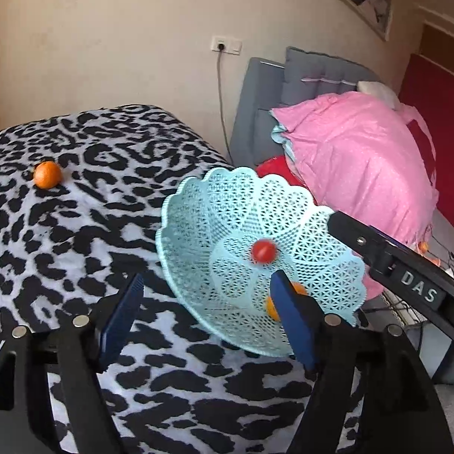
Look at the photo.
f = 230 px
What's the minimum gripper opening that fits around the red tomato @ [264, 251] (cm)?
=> 2.8cm
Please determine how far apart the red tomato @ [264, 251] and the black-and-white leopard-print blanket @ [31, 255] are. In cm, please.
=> 24.8cm
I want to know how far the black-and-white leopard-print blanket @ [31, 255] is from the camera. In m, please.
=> 0.189m
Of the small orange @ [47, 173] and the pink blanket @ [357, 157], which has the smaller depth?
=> the small orange
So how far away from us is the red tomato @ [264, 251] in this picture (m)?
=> 0.230m
